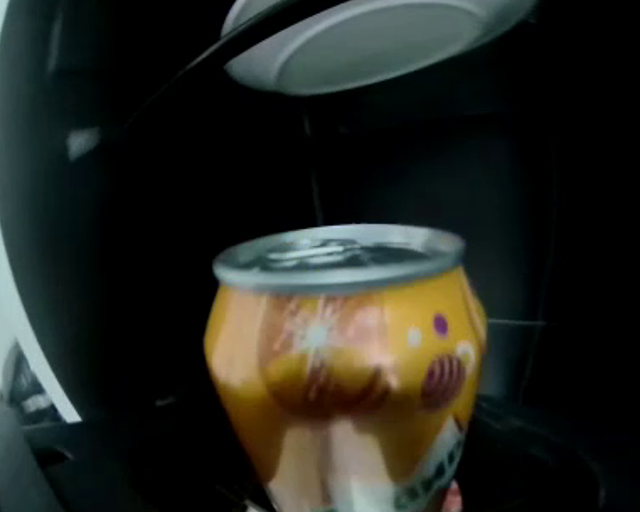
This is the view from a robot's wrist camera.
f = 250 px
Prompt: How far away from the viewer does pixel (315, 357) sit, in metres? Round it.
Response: ~0.04 metres.

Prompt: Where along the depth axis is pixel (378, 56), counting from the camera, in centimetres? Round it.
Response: ~11 centimetres.

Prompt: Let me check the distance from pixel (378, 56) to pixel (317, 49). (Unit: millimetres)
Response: ~30 millimetres.

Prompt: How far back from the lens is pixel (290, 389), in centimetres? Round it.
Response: ~4 centimetres.

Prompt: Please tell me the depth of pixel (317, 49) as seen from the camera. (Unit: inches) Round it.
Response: ~4 inches.

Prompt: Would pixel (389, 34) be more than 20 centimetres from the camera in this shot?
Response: No.

